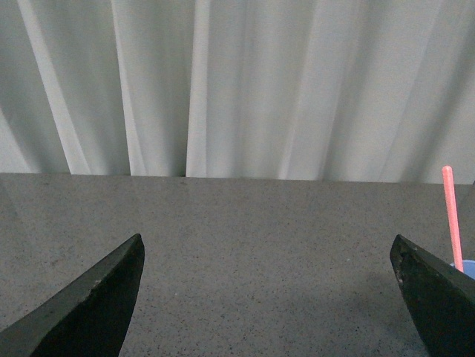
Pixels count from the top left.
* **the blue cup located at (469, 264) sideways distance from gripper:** 25.1 centimeters to the right
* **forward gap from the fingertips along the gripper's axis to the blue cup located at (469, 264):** 16.1 centimeters
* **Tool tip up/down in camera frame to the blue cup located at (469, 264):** Down
